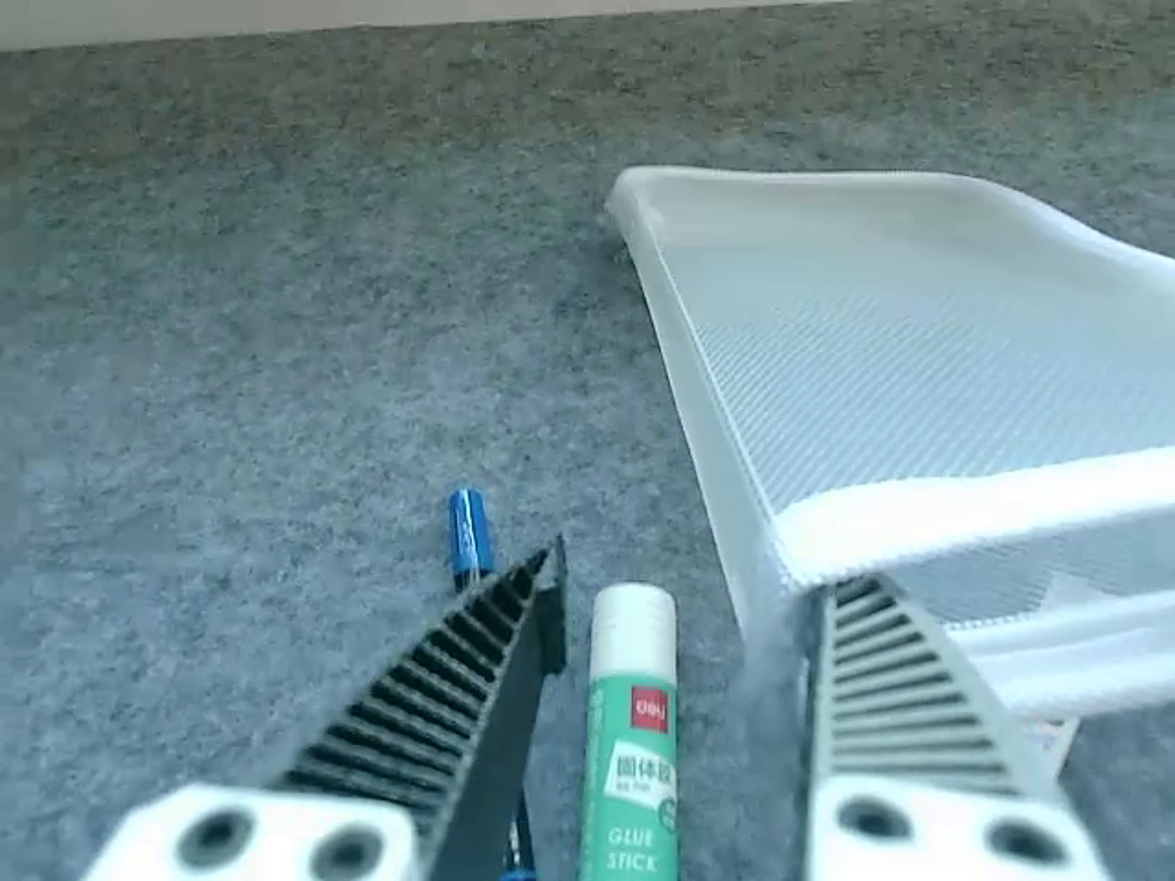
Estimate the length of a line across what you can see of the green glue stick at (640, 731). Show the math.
Real size ≈ 2.0 cm
Endpoints: (586, 731), (676, 731)
Apparent size = 676 - 586 = 90 px
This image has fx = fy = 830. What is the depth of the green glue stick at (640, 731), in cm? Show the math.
Depth = focal length * real size / apparent size = 830 * 2.0 / 90 = 18.4 cm
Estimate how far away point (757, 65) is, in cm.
39.1
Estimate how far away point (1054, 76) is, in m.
0.376
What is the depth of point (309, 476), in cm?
25.4
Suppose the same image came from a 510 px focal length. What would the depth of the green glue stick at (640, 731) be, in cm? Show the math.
Depth = focal length * real size / apparent size = 510 * 2.0 / 90 = 11.3 cm
